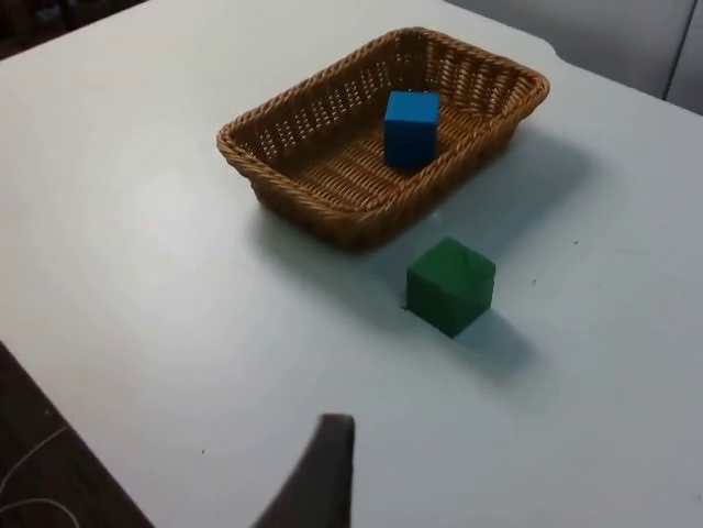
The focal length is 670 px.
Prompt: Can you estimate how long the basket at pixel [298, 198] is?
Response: 29.5 centimetres

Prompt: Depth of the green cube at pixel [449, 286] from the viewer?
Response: 50.0 centimetres

